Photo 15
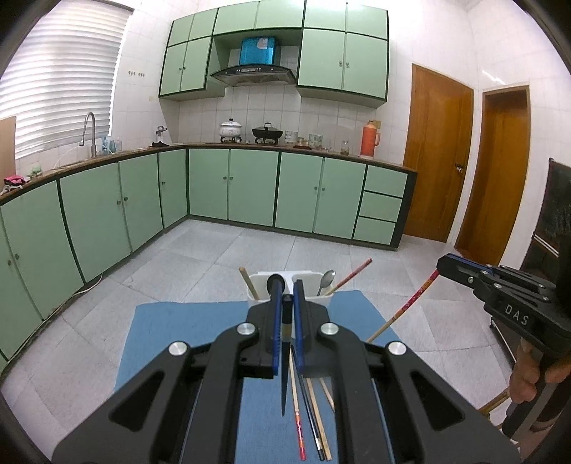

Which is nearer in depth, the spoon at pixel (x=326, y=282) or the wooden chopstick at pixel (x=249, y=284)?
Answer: the wooden chopstick
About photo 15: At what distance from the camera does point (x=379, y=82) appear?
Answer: 1.41 metres
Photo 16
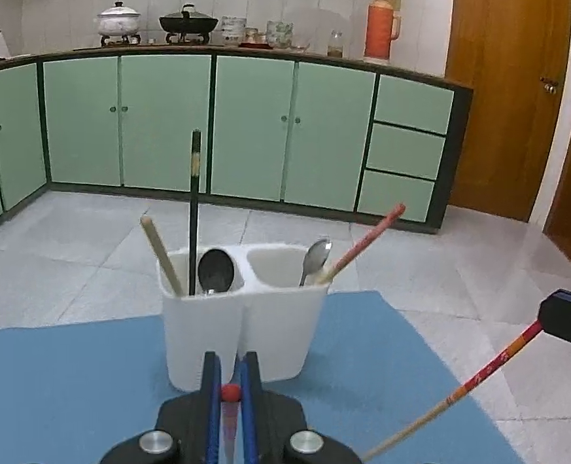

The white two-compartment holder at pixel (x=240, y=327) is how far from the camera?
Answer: 0.34 metres
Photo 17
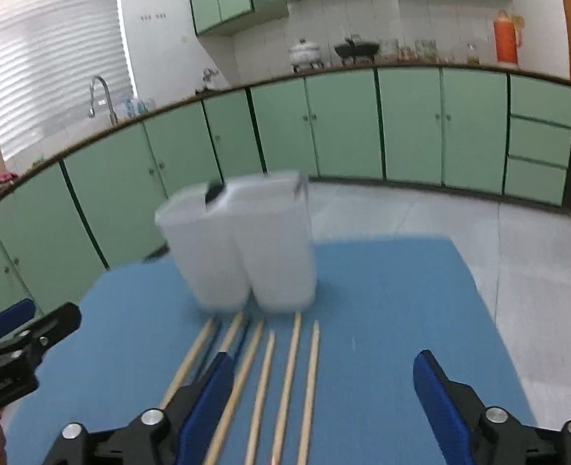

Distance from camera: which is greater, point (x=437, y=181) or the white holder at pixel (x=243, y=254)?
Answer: point (x=437, y=181)
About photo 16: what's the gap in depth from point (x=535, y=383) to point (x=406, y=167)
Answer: 0.74 metres
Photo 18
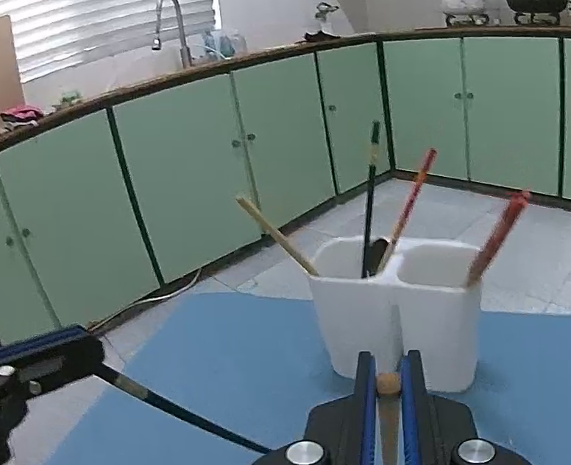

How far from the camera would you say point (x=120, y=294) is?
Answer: 1.57 metres
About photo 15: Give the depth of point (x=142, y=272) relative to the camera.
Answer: 1.26 metres
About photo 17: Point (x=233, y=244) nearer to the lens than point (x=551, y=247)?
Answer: yes
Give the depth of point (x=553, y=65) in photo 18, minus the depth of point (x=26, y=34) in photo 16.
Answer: -0.60 metres
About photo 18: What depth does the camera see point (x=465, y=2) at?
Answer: 1.83 metres
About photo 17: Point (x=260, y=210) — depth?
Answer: 0.25 metres
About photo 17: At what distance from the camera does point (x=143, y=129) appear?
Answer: 1.42 metres
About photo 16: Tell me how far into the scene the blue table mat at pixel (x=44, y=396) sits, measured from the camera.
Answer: 0.32 metres
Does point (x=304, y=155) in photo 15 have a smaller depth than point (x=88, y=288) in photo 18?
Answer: no
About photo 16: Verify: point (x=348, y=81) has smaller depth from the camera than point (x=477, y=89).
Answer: yes
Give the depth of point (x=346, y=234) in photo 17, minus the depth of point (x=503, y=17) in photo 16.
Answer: -0.50 metres
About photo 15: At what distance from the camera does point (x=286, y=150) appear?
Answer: 1.73 metres
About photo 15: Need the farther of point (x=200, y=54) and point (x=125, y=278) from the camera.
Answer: point (x=200, y=54)
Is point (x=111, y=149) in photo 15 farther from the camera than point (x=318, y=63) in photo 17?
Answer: no
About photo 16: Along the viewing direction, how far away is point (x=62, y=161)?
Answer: 1.92 metres
